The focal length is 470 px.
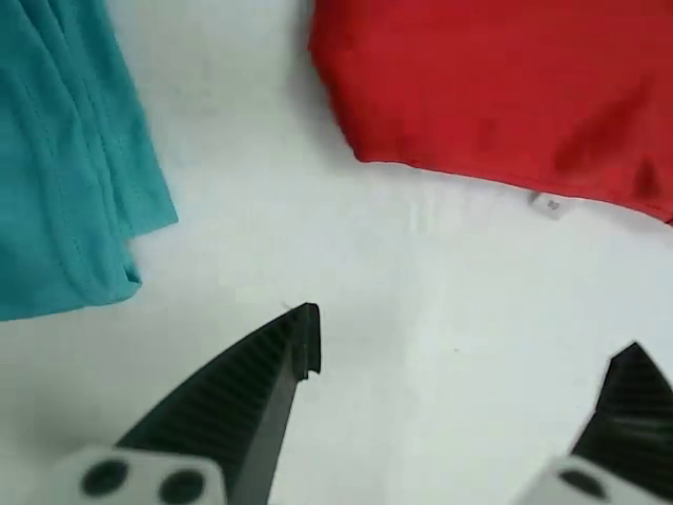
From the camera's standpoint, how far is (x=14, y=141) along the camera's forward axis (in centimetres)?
17.3

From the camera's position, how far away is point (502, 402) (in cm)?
21.8

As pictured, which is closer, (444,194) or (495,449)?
(444,194)

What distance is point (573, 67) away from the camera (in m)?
0.148

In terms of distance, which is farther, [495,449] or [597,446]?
[495,449]

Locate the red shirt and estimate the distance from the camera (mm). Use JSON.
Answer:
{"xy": [495, 84], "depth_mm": 150}

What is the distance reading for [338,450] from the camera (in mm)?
233

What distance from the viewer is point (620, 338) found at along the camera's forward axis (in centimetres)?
20.4

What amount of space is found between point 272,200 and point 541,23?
0.109 m

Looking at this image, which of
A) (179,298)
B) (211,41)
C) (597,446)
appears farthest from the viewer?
(179,298)

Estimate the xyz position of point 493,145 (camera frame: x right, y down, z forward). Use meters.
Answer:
(0.049, -0.036, 0.159)

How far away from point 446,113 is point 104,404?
20.3cm

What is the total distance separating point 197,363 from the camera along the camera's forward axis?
217 mm

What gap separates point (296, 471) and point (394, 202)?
0.483 feet

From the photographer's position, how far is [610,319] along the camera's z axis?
7.91 inches

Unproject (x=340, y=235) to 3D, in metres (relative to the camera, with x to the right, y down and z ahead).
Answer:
(-0.003, -0.007, 0.191)

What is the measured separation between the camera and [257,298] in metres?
0.203

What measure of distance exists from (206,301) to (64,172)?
73mm
